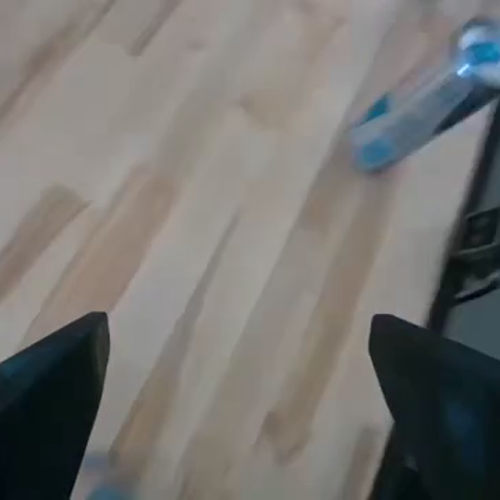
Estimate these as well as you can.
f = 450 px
Operator: The silver-and-blue can near x=475, y=70, left or right of the fingertips, and how much in cm? Digits only. Positive means right.
Robot: +16.3
Operator: Is the silver-and-blue can near x=475, y=70 beyond where the jaws end up after a 30 cm advance along their pointing direction? (yes/no)
Robot: No
